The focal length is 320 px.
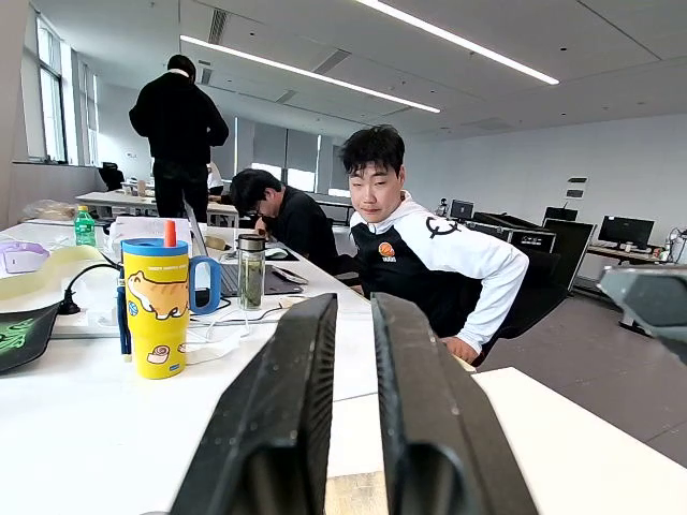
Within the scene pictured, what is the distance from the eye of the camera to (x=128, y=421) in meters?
0.352

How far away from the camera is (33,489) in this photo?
0.866ft

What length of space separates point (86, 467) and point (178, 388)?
0.125 m

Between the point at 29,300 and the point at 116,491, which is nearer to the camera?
the point at 116,491

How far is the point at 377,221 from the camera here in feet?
3.083

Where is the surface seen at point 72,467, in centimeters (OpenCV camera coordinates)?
(-25.1, 16.8, 29.0)

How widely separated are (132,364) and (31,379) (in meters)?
0.104

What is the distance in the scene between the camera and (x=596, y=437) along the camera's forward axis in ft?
1.411

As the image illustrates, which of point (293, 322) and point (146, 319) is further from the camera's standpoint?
point (146, 319)

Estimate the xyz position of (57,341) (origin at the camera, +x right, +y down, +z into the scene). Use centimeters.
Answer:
(-42.4, 8.8, 46.9)

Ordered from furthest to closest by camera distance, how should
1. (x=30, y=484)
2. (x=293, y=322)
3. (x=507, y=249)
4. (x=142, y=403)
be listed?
1. (x=507, y=249)
2. (x=142, y=403)
3. (x=30, y=484)
4. (x=293, y=322)

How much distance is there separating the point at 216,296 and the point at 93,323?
0.189 meters

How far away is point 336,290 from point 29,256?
0.647 meters

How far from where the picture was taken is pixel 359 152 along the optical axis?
0.870m

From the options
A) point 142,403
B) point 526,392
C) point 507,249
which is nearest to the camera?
point 142,403

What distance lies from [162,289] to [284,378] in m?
0.391

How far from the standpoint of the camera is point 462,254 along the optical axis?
84.6cm

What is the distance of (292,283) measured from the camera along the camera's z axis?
853 millimetres

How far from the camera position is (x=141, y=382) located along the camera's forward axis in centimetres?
41.3

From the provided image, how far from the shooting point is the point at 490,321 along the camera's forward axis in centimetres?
85.7

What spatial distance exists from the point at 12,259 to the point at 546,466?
959 mm

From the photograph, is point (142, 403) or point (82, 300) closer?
point (142, 403)

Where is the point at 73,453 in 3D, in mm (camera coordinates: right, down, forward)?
(-262, 163, 305)
